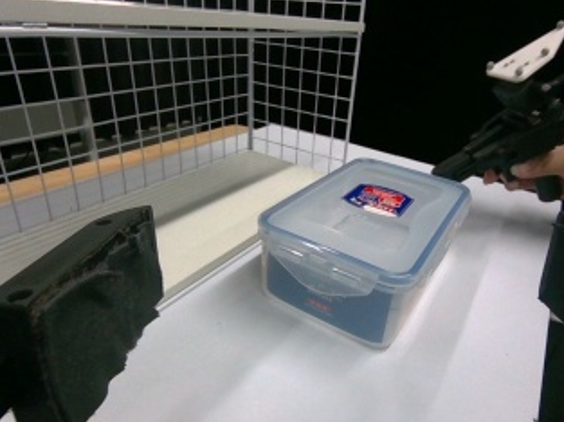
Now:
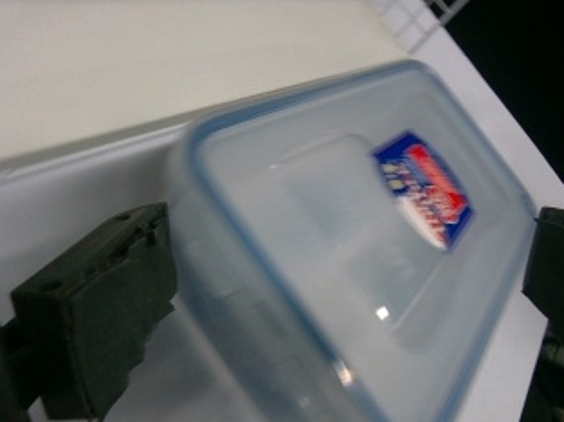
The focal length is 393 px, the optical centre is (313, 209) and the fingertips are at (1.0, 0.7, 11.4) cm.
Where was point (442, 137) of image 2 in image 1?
[382, 180]
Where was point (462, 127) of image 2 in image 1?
[390, 170]
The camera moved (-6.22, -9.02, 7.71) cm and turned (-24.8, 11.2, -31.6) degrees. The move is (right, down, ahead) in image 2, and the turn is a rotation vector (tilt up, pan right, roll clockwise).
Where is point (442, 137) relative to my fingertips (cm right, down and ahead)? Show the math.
In image 1: (382, 180)
Lens distortion: small
Corrected for the turn = (382, 180) rotated by (24.8, -11.2, 31.6) degrees = (365, 28)
Parallax in y = 28 − 137 = -109 px
Pixels from centre = 28 − 209 = -181 px
Depth = (focal length × move down − pixels from centre × move ahead) ÷ parallax = (393 × (-9.02) − (-181) × 7.71) ÷ (-109) = (-3544.86 − (-1395.51)) ÷ (-109) = -2149.35 ÷ (-109) = 19.7 cm
Right of the camera = (x − centre x) × depth ÷ focal length = (442 − 313) × 19.7 ÷ 393 = 6.5 cm
Down from the camera = (y − centre y) × depth ÷ focal length = (137 − 209) × 19.7 ÷ 393 = -3.6 cm
Offset = (right, down, depth) − fingertips = (6.5, -3.6, 19.7) − (1.0, 0.7, 11.4) = (5.5, -4.3, 8.3) cm
Is that point where the fingertips would close? no
